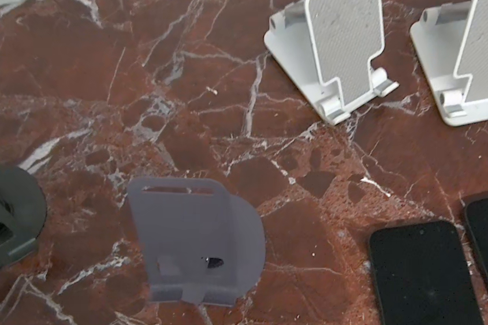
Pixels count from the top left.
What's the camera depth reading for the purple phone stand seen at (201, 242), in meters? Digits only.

0.235

